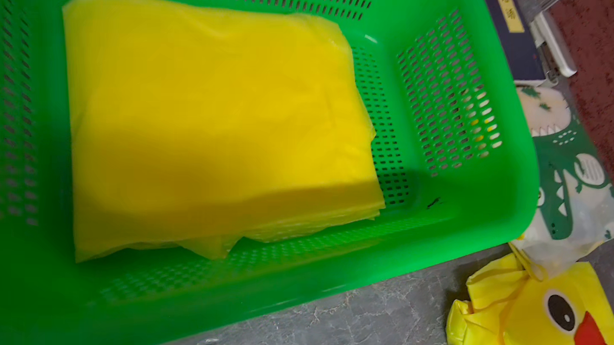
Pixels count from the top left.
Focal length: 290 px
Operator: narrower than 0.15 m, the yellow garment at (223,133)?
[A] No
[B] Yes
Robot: [A]
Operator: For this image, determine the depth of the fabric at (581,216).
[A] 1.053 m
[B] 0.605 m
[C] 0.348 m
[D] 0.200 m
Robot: [C]
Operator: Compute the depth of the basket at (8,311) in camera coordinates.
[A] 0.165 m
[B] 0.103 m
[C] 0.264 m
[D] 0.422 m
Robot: [B]
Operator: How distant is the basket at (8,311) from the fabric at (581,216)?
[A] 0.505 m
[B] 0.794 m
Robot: [A]
